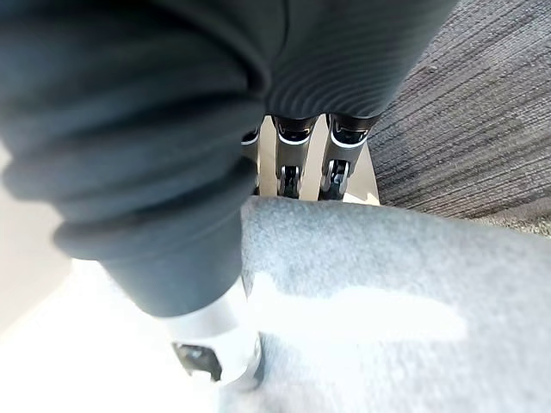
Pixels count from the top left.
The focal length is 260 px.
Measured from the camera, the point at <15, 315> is 5 in away.
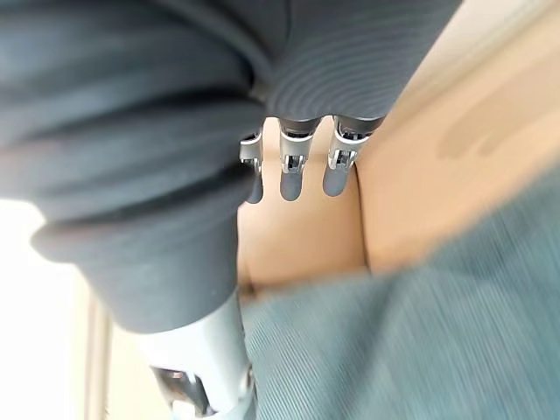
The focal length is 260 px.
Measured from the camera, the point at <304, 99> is 3 in away.
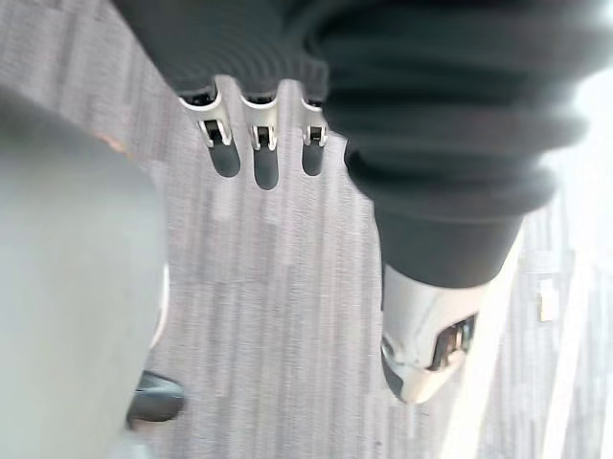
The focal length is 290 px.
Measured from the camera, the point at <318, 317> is 26 in away.
